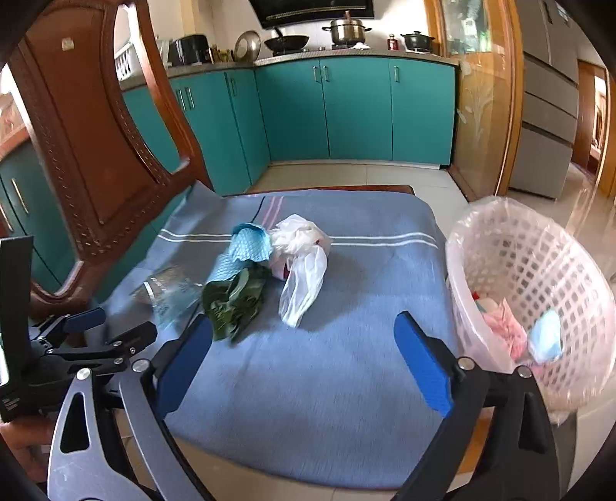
What is the depth value of the spot at (436, 94)? Answer in a sentence.
The spot at (436, 94) has a depth from the camera of 1.057 metres.
From where this photo was taken, how far away is the spot at (450, 167)? Answer in a sentence.
From where the picture was taken, the spot at (450, 167) is about 1.351 metres away.
Would you say the spot at (487, 344) or the spot at (186, 152) is farther from the camera? Answer in a sentence.
Of the spot at (487, 344) and the spot at (186, 152), the one sitting further away is the spot at (186, 152).
Hey, which is nearer the camera, the spot at (157, 136) or the spot at (226, 406)? Answer in a sentence.
Checking the spot at (157, 136) against the spot at (226, 406), the one with less depth is the spot at (226, 406).
Estimate the camera's range to the spot at (320, 305). Tell me briefly.
The spot at (320, 305) is at a depth of 0.223 metres.
Could you work out the distance between the spot at (186, 152) and the spot at (320, 305)? Answer in a sentence.
The actual distance between the spot at (186, 152) and the spot at (320, 305) is close to 0.373 metres.
What's the 3D distance the spot at (487, 344) to the spot at (450, 167)? Answer in a sentence.
The direct distance between the spot at (487, 344) and the spot at (450, 167) works out to 1.641 metres.
